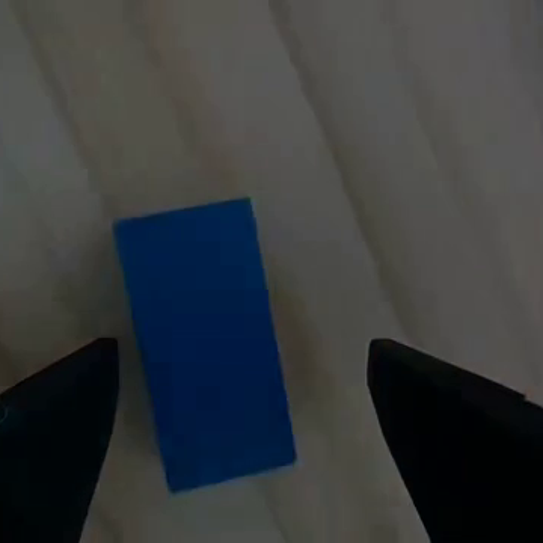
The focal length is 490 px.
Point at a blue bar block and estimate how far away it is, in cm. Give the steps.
Position in the image: (204, 346)
Endpoints: (181, 210), (230, 479)
Size in the image = √((230 − 181)² + (479 − 210)²) = 273 px
Physical size ≈ 6.0 cm
Depth = focal length × physical size ÷ size in the image = 490 × 6.0 ÷ 273 = 10.8 cm
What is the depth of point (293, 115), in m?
0.125
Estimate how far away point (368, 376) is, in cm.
10.7
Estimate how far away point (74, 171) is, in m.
0.117
